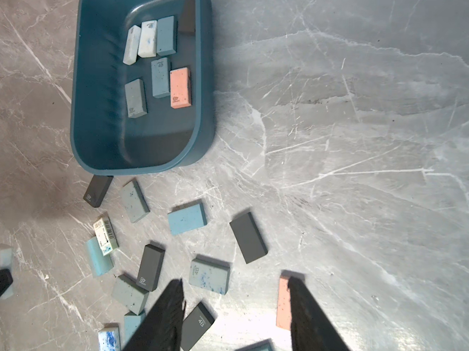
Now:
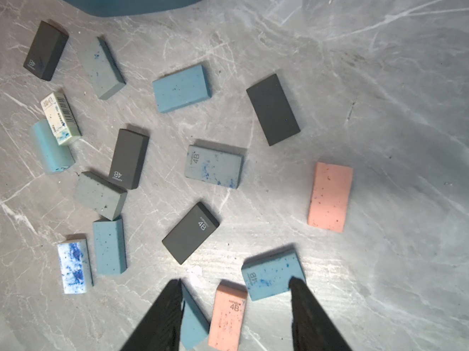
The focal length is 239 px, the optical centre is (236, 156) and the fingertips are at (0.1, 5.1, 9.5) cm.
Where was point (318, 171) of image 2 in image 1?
[281, 285]
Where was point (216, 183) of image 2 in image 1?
[211, 290]
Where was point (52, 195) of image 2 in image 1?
[96, 291]
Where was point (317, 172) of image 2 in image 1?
[280, 286]
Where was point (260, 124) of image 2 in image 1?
[240, 248]
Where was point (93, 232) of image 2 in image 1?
[124, 323]
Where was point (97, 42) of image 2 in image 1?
[132, 184]
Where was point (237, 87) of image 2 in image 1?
[224, 217]
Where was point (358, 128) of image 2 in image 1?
[308, 251]
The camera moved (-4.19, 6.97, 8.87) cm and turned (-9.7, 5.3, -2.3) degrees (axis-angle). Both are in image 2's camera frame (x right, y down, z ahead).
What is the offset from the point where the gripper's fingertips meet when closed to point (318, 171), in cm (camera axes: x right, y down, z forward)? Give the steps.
In image 1: (281, 285)
Lens distortion: small
With the camera's turn undone = (281, 285) rotated by (9.7, -5.3, 2.3) degrees = (252, 237)
Shift in x = 252 − 318 = -66 px
Pixels from centre = 252 − 236 = 16 px
Depth = (focal length × move right − pixels from centre × move ahead) ÷ shift = (239 × (-4.19) − 16 × 8.87) ÷ (-66) = (-1001.41 − 141.92) ÷ (-66) = -1143.33 ÷ (-66) = 17.3 cm
Right of the camera = (x − centre x) × depth ÷ focal length = (318 − 236) × 17.3 ÷ 239 = 5.9 cm
Down from the camera = (y − centre y) × depth ÷ focal length = (171 − 156) × 17.3 ÷ 239 = 1.1 cm
Offset = (right, down, depth) − fingertips = (5.9, 1.1, 17.3) − (0.1, 5.1, 9.5) = (5.8, -4.0, 7.8) cm
Would closing now pinch that exact spot? no
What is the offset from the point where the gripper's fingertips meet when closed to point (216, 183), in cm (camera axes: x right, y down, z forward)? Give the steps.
In image 1: (211, 290)
Lens distortion: small, but non-square pixels can throw off triangulation
Depth by eye ≈ 18.8 cm
Right of the camera = (x − centre x) × depth ÷ focal length = (216 − 236) × 18.8 ÷ 239 = -1.6 cm
Down from the camera = (y − centre y) × depth ÷ focal length = (183 − 156) × 18.8 ÷ 239 = 2.1 cm
Offset = (right, down, depth) − fingertips = (-1.6, 2.1, 18.8) − (0.1, 5.1, 9.5) = (-1.7, -3.0, 9.3) cm
Would closing now pinch that exact spot? no
